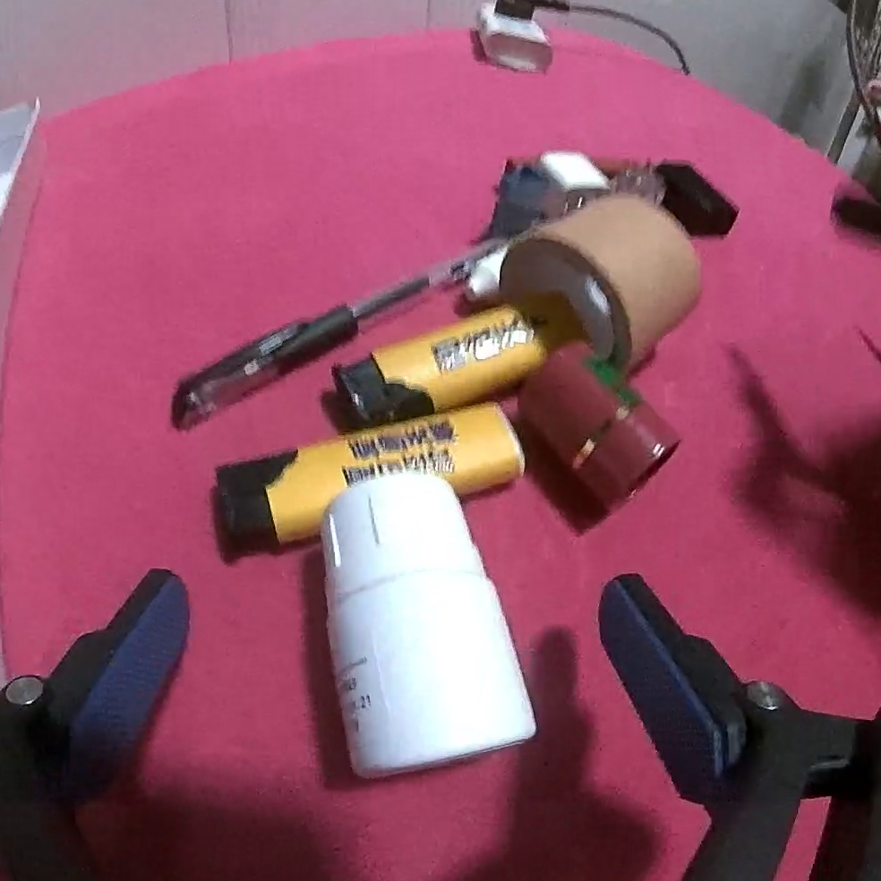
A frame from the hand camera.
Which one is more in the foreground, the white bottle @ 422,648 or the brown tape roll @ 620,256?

white bottle

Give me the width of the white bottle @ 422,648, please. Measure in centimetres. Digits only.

3.3

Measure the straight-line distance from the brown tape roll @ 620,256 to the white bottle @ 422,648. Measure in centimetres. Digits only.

11.7

